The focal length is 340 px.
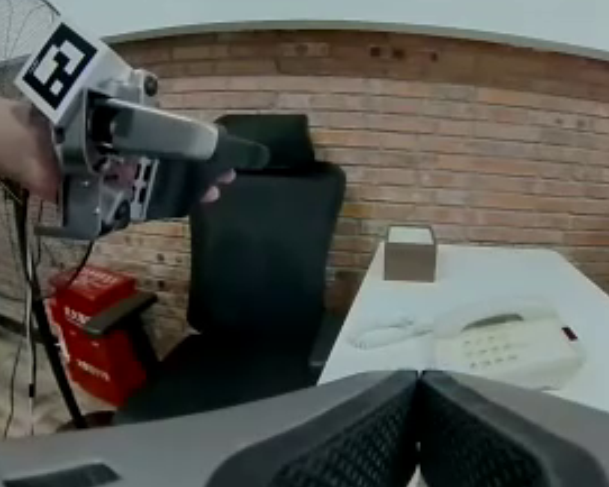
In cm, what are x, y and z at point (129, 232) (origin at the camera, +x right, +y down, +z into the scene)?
(-74.8, -3.6, 147.6)

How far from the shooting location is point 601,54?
2.264 feet

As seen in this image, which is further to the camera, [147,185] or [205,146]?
[147,185]

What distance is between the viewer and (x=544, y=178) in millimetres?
941

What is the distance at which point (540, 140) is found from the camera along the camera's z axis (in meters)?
0.91

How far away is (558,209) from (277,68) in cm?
111.4

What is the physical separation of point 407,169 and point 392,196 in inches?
4.21

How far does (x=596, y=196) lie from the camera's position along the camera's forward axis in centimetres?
89.6

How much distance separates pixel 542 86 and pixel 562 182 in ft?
1.15

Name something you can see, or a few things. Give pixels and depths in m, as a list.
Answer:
- brick wall (551,126): 0.889 m
- telephone (511,346): 0.422 m

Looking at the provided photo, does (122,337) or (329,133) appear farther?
(122,337)

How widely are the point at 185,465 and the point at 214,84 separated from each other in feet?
4.37

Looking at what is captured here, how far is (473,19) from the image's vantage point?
30.58 inches

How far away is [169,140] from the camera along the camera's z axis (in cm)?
21.4

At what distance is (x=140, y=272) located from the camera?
1511mm

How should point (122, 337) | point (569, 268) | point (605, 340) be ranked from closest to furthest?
point (605, 340) < point (569, 268) < point (122, 337)

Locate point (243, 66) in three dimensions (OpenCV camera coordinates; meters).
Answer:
(-0.241, -0.615, 1.152)

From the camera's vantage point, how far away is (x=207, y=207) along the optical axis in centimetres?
112.9
